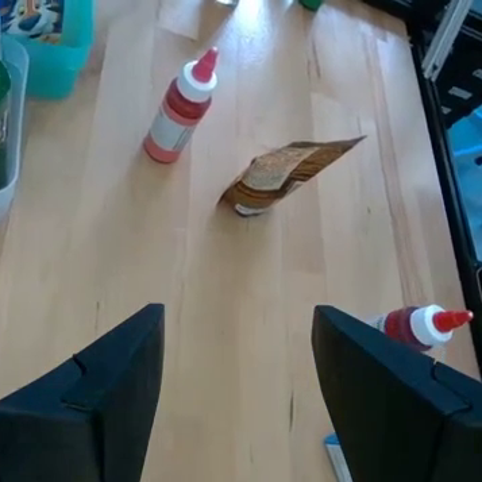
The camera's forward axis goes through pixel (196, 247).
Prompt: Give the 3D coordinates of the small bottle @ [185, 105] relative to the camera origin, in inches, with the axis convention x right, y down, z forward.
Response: (-0.3, -4.2, 12.9)

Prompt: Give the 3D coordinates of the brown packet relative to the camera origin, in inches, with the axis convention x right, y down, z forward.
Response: (2.6, -2.4, 13.6)

